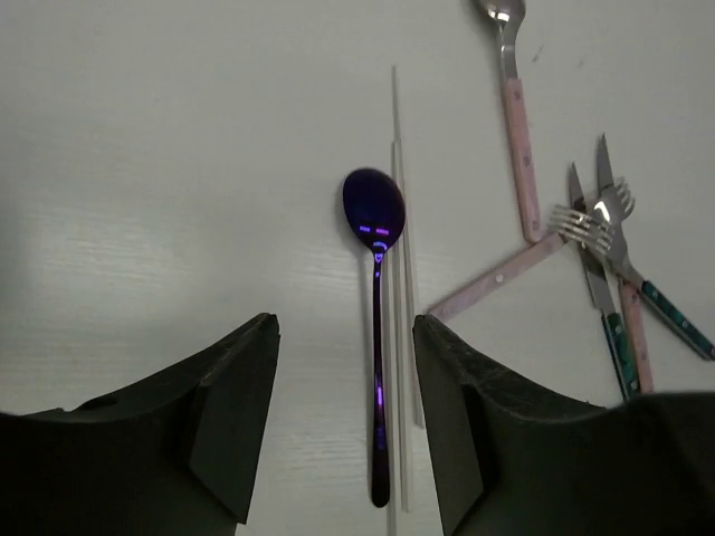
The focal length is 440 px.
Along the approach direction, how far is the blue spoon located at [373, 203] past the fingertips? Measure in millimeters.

110

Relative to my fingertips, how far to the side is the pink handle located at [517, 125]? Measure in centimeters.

right by 11.4

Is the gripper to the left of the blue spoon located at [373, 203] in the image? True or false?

true

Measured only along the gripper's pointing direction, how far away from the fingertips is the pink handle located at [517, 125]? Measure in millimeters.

185

